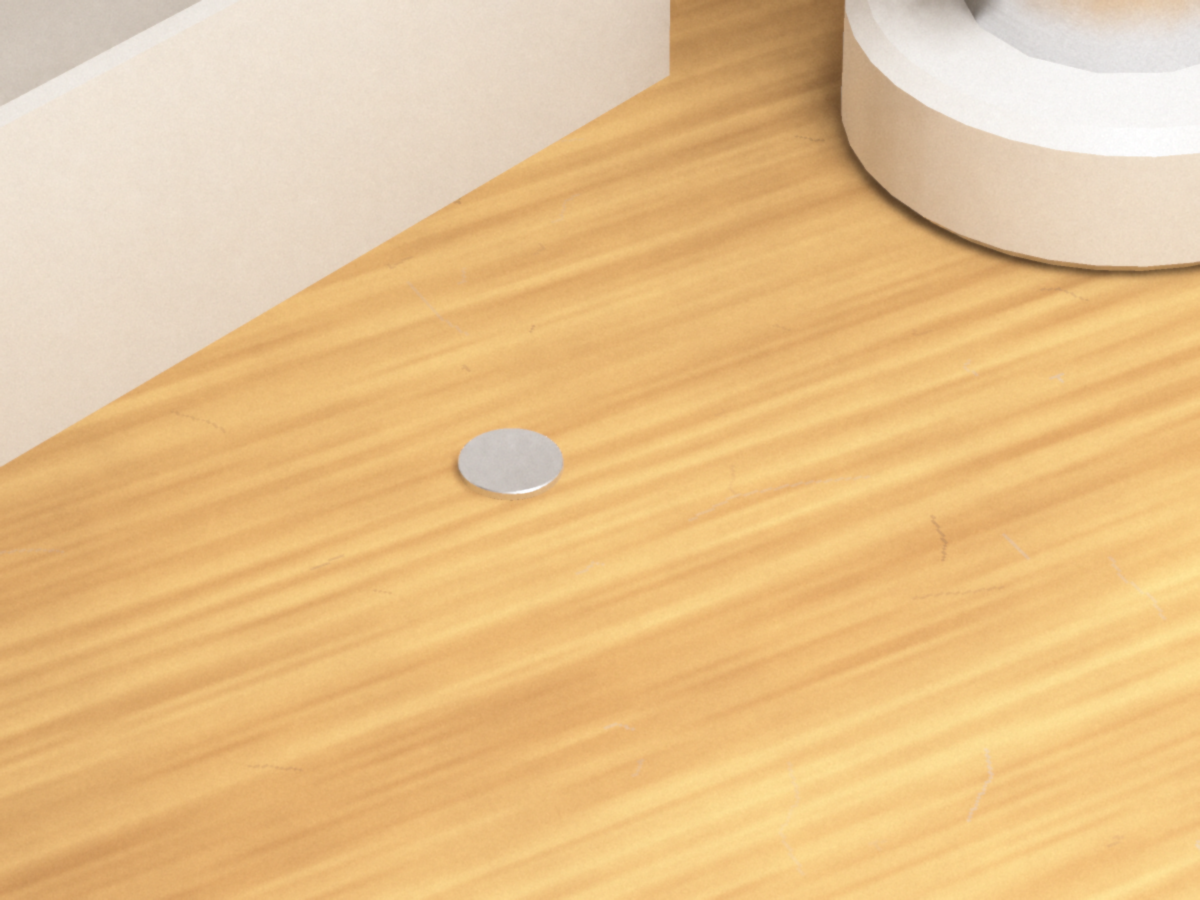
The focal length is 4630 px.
Query: What's the camera depth reading for the coin near (510,464)? I need it in mm.
Result: 892
Query: What's the camera depth reading for point (200,634)? I need it in mm.
Result: 855
Query: What's the camera depth reading for point (271,32)? I need it in mm.
Result: 899
Query: What's the camera depth reading for point (1055,143)? I need it in mm.
Result: 925
Query: What's the camera depth reading for point (686,256)? I need it in mm.
Result: 950
Query: What's the camera depth reading for point (15,429)? I need it in mm.
Result: 893
